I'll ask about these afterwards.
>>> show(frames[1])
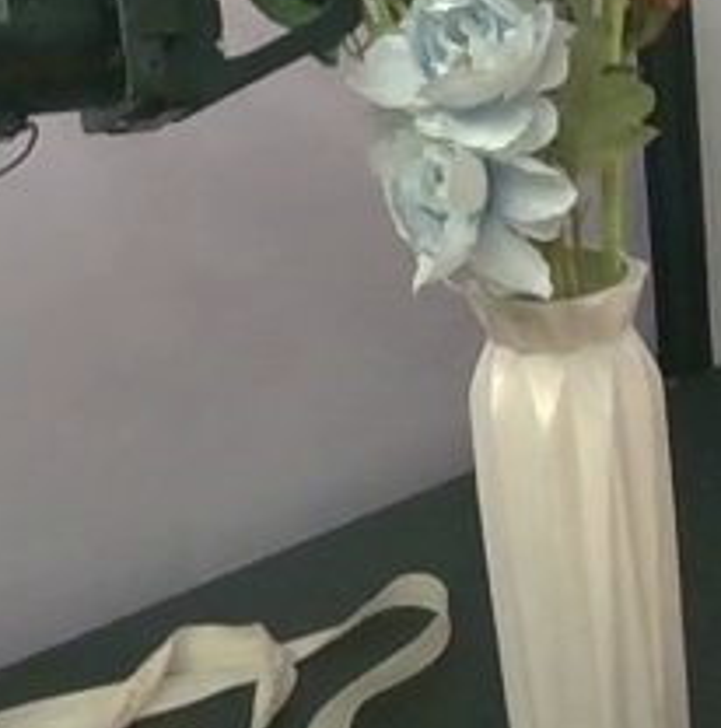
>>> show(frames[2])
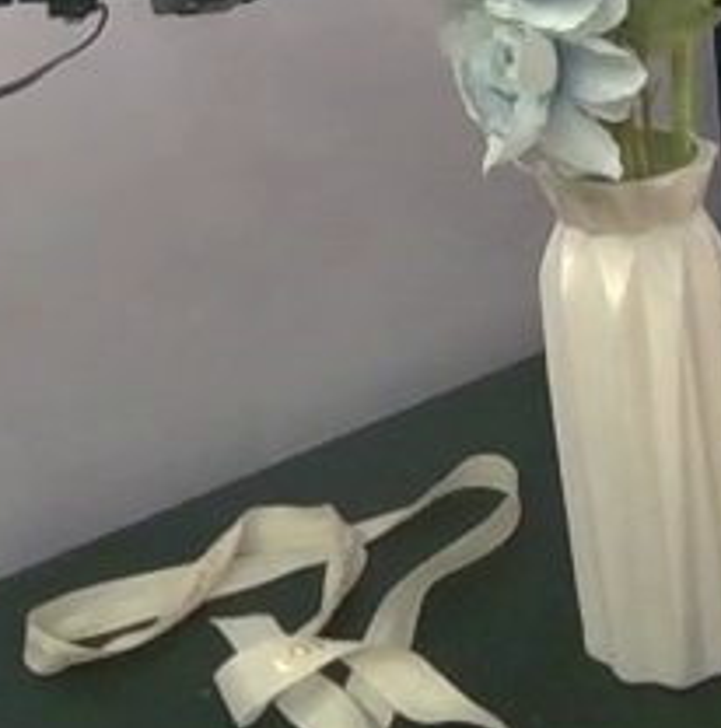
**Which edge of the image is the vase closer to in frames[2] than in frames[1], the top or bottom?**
top

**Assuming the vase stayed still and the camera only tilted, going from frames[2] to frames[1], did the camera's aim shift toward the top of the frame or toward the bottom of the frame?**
toward the top of the frame

